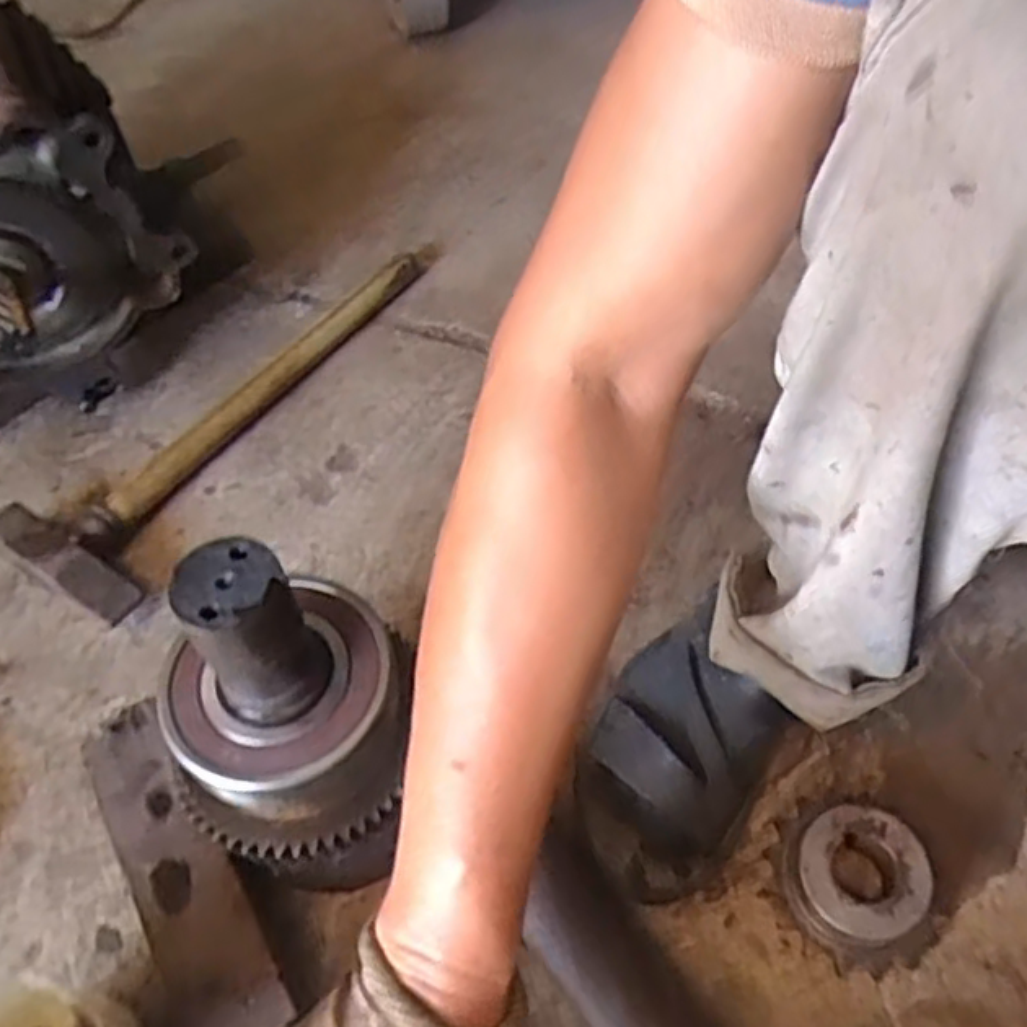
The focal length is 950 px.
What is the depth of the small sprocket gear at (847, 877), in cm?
53.1
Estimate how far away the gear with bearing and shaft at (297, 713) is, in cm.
43.3
